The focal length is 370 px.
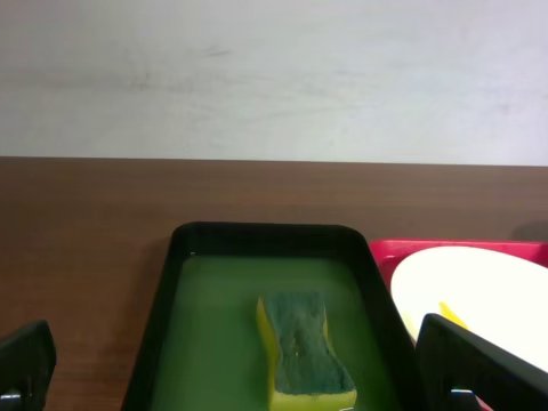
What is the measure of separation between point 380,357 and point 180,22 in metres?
0.493

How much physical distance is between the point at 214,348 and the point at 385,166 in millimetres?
453

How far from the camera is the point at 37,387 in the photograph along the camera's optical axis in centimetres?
8.1

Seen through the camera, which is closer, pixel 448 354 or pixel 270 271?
pixel 448 354

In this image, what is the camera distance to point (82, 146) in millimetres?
598

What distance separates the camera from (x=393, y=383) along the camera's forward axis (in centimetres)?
27.5

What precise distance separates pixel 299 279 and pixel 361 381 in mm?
115

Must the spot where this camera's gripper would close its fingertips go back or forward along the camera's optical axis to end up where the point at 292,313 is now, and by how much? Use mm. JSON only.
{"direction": "forward", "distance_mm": 202}

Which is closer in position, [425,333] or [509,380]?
[509,380]

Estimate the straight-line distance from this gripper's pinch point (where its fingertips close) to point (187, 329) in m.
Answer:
0.227

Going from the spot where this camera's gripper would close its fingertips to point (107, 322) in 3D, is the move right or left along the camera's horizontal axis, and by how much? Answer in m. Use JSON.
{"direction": "left", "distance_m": 0.132}

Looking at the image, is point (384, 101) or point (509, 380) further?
point (384, 101)

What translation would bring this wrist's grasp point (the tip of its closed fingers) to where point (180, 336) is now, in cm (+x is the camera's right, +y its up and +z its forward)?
(-6.5, -7.2, 20.0)

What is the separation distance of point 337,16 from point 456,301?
406 millimetres

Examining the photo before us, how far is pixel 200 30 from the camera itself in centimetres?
52.8

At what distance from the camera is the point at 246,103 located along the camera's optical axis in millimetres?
584

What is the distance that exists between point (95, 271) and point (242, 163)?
1.034 ft

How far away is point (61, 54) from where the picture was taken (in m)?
0.526

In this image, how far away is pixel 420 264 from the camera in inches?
14.76

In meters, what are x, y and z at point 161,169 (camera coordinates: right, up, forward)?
(-0.180, 0.057, 0.577)

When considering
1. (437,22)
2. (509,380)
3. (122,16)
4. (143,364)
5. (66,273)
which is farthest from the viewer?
(437,22)

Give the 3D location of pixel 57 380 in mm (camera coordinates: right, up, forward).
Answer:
(-157, -127, 253)

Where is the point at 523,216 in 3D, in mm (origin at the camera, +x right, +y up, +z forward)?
(324, -14, 514)

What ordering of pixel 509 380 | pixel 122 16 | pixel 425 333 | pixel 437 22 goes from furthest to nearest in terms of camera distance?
pixel 437 22
pixel 122 16
pixel 425 333
pixel 509 380

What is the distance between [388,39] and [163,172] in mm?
387

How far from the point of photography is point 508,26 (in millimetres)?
558

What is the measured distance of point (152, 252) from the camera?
391mm
